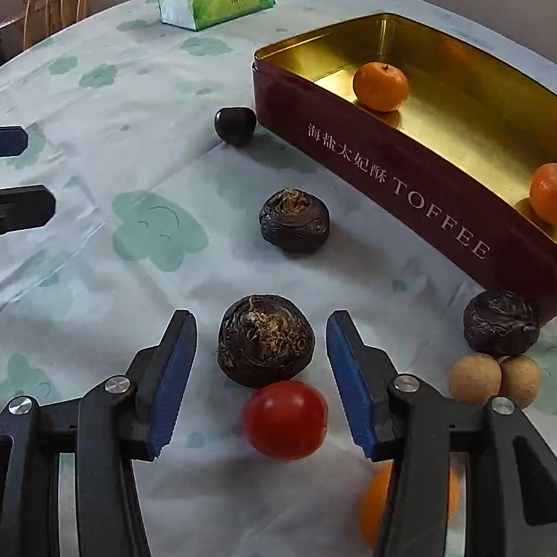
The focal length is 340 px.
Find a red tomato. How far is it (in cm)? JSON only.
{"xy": [284, 419], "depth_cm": 10.0}
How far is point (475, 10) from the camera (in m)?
0.450
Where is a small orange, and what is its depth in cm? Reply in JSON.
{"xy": [372, 503], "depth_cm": 8.3}
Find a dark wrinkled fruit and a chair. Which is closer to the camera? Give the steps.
Dark wrinkled fruit: pixel (266, 339), depth: about 11.9 cm
Chair: pixel (57, 2), depth: about 91.4 cm
Depths: 11.9 < 91.4
Answer: dark wrinkled fruit
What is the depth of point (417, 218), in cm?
16.4
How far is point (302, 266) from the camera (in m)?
0.163
